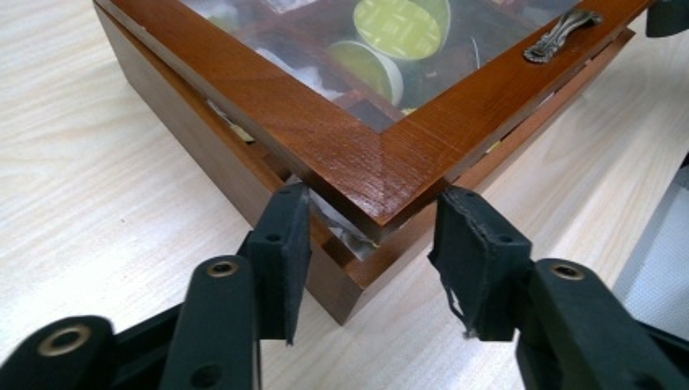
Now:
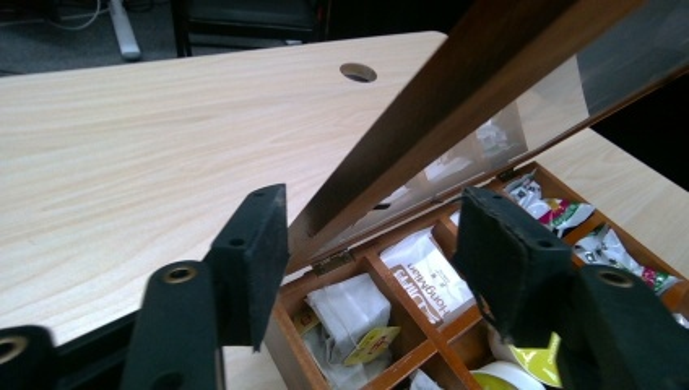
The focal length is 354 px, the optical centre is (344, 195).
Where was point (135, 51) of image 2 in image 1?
out of view
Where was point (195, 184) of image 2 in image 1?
out of view
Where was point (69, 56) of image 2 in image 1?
out of view
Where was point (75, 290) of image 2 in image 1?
out of view
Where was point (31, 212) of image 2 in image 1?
out of view
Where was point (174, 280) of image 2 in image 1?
on the gripper
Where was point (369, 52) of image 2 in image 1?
out of view
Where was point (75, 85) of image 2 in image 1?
out of view
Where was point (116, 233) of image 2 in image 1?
out of view
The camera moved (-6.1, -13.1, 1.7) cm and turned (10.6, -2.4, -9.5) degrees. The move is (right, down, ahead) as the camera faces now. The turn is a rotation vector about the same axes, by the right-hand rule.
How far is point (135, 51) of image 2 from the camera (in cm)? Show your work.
In image 1: out of view, so can't triangulate
Depth by eye: about 137.4 cm
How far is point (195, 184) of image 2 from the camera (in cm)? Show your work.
In image 1: out of view, so can't triangulate
Depth by eye: about 27.9 cm
